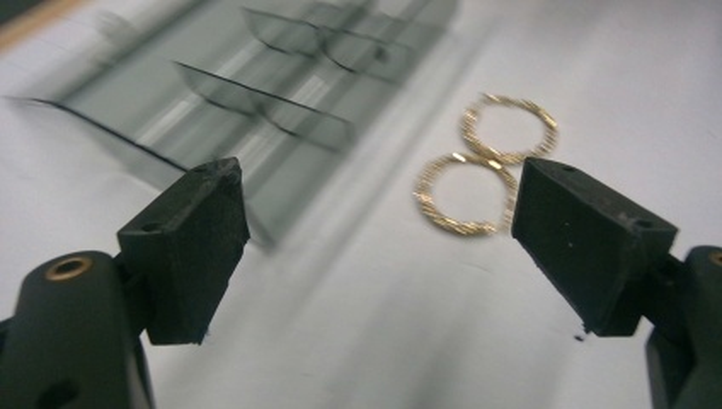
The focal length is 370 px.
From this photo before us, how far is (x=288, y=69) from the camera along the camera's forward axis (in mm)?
232

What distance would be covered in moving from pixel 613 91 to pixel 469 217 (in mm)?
110

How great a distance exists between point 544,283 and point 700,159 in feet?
0.316

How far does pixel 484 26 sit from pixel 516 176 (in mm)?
122

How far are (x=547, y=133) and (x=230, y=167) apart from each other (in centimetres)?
15.2

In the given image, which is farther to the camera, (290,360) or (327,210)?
(327,210)

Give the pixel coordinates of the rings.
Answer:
[486, 161]

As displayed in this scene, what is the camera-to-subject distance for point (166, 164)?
0.649ft

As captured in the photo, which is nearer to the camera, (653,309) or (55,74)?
(653,309)

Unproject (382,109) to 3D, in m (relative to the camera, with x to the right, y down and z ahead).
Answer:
(0.011, -0.052, 0.203)

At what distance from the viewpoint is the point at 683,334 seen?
60 millimetres

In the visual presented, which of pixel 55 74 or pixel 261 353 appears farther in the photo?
pixel 55 74

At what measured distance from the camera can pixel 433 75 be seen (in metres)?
0.214

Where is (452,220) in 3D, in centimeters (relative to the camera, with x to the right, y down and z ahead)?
(3.9, 0.7, 15.9)

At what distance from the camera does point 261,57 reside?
243 millimetres

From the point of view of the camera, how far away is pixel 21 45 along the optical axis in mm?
298

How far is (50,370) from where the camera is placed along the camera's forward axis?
4.8cm

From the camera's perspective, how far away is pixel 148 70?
0.829 ft
